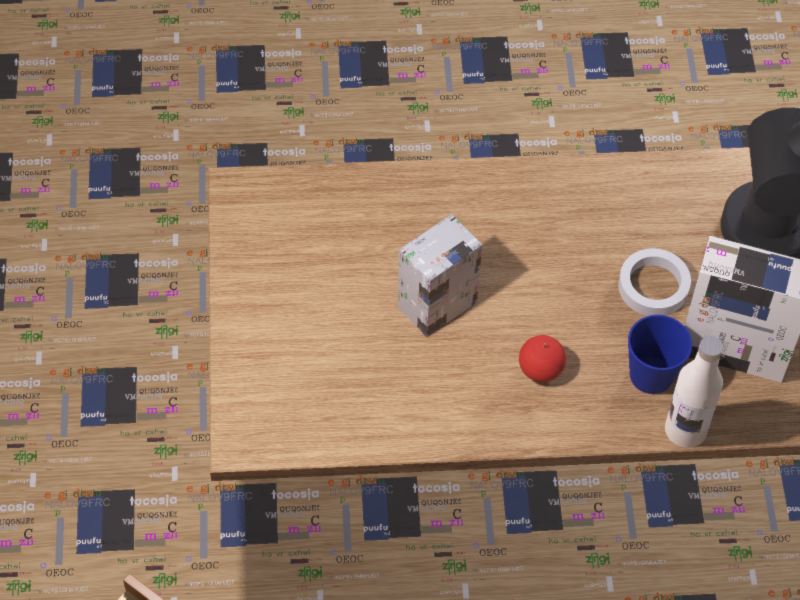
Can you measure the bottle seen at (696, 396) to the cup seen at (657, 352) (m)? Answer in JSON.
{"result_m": 0.19}
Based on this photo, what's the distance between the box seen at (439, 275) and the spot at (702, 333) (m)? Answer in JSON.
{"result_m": 0.38}
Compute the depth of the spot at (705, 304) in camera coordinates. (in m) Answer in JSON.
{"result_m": 2.63}
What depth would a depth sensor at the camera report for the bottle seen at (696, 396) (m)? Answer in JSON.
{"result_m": 2.56}
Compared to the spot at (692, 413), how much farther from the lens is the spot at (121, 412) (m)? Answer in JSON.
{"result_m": 0.86}
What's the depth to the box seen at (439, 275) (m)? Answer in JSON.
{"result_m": 2.64}
